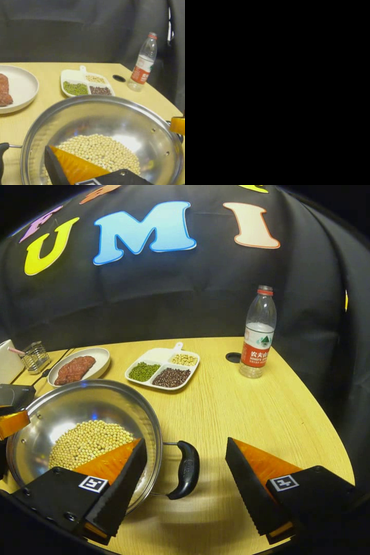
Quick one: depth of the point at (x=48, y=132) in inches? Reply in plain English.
The point at (x=48, y=132) has a depth from the camera of 8.4in.

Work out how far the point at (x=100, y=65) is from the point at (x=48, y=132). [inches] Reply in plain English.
The 3D distance between the point at (x=100, y=65) and the point at (x=48, y=132) comes to 21.0in.

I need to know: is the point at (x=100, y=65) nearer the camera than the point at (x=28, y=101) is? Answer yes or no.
no

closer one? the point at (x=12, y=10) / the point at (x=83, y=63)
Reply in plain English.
In the depth comparison of the point at (x=12, y=10) and the point at (x=83, y=63), the closer one is the point at (x=12, y=10).

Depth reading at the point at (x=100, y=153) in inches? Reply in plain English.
The point at (x=100, y=153) appears at a camera distance of 10.0in.

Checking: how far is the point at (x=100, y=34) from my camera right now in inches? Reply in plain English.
From the lens, the point at (x=100, y=34) is about 26.4in away.

